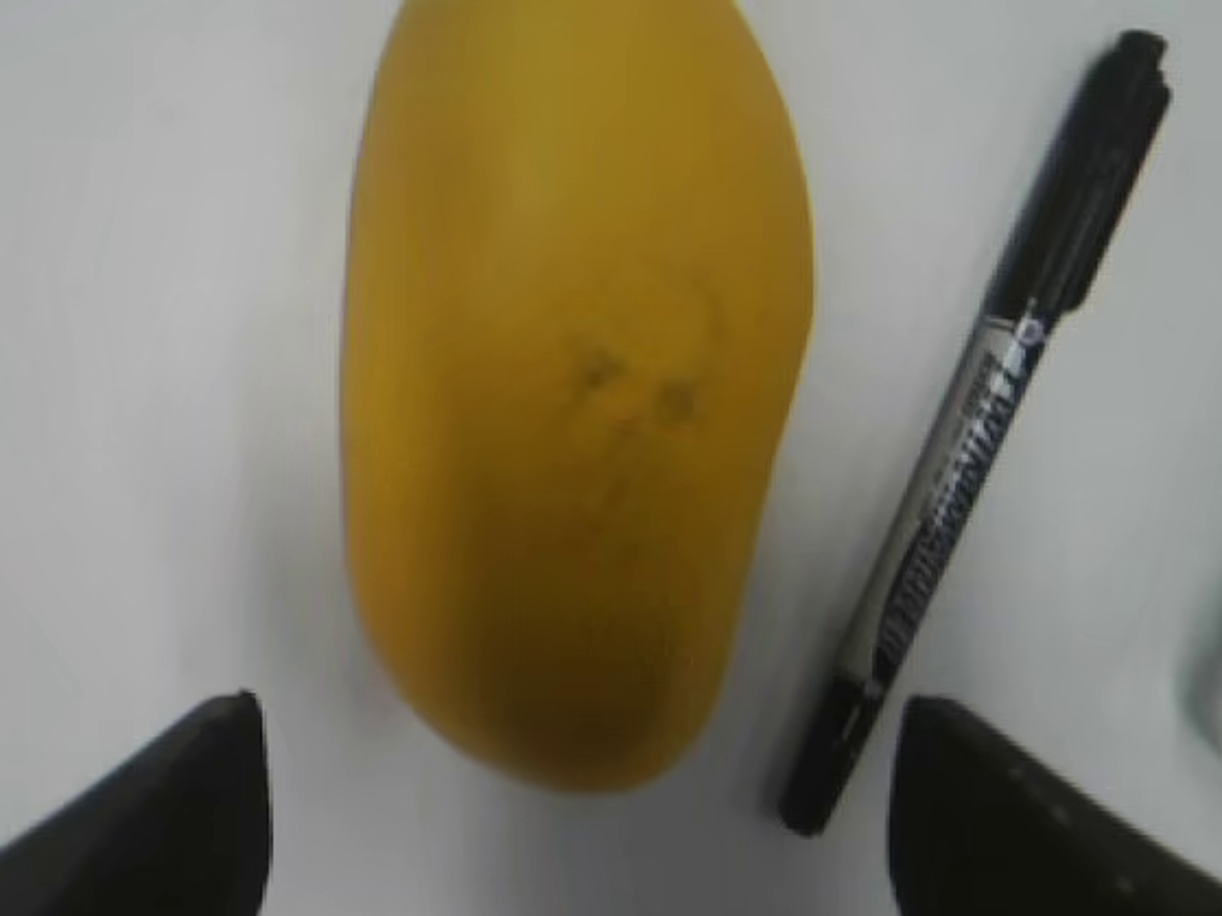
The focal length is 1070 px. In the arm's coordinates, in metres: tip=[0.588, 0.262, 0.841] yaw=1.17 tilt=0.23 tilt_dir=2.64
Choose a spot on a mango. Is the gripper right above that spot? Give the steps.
Mango: pixel (580, 294)
Spot straight below the gripper: (568, 713)
Gap right in the picture ≈ 0.001 m
Gap up in the picture ≈ 0.052 m
Picture right, in the arm's axes = (cos(yaw), sin(yaw)) = (cos(1.17), sin(1.17)) = (0.390, 0.921)
Picture up, in the arm's axes = (-sin(yaw), cos(yaw)) = (-0.921, 0.390)
Move = gap right × picture right + gap up × picture up = 0.001 × (0.390, 0.921) + 0.052 × (-0.921, 0.390) = (-0.048, 0.021) m
Goal = tip + move = (0.588, 0.262) + (-0.048, 0.021) = (0.540, 0.283) m
Distance to move = √((-0.048)² + 0.021²) = 0.052 m
Lined up (within 0.02 m)? 0.052 ≥ 0.02, so no
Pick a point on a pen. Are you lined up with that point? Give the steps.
Pen: pixel (1065, 228)
Spot straight below the gripper: (568, 713)
Gap right in the picture ≈ 0.079 m
Gap up in the picture ≈ 0.065 m
Picture right, in the arm's axes = (cos(yaw), sin(yaw)) = (cos(1.17), sin(1.17)) = (0.390, 0.921)
Picture up, in the arm's axes = (-sin(yaw), cos(yaw)) = (-0.921, 0.390)
Move = gap right × picture right + gap up × picture up = 0.079 × (0.390, 0.921) + 0.065 × (-0.921, 0.390) = (-0.029, 0.098) m
Goal = tip + move = (0.588, 0.262) + (-0.029, 0.098) = (0.559, 0.360) m
Distance to move = √((-0.029)² + 0.098²) = 0.102 m
Lined up (within 0.02 m)? 0.102 ≥ 0.02, so no
